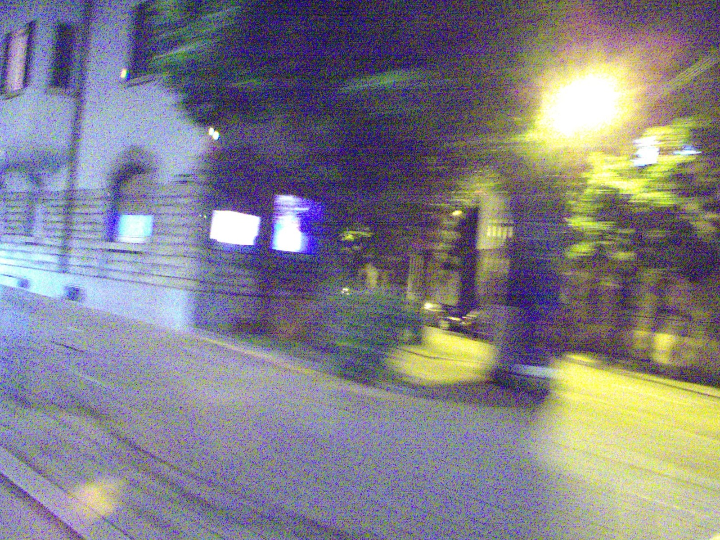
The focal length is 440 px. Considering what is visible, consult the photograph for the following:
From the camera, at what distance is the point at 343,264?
24.9 feet

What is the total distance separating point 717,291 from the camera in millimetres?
16215

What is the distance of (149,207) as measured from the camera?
367 inches

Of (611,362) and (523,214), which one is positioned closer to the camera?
(523,214)

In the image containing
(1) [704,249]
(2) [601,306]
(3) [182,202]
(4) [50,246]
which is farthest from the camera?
(2) [601,306]

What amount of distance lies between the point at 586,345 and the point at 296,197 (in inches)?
685

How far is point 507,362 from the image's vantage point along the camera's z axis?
27.0 feet

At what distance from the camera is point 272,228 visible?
9.53 meters

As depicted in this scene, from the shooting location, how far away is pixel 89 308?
10.2m

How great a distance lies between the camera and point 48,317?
8587mm

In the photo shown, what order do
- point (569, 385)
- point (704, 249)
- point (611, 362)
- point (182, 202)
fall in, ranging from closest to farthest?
point (182, 202)
point (569, 385)
point (704, 249)
point (611, 362)

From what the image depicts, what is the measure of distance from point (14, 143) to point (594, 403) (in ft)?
47.6

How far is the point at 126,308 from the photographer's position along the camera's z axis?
31.0 feet

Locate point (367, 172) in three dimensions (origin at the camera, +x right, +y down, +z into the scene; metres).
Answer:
(0.12, -1.38, 6.56)

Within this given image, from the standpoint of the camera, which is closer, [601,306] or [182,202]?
[182,202]

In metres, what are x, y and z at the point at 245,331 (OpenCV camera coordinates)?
(-2.34, 1.21, 9.08)

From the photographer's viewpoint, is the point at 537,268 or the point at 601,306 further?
the point at 601,306

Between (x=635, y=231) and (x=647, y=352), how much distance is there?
6.72 meters

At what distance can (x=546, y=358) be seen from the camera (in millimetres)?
8014

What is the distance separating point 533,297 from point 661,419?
3.19 m

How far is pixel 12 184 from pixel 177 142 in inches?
281

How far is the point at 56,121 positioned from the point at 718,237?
18.8 meters

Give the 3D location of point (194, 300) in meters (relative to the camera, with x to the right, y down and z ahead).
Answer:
(-3.14, 0.56, 8.46)
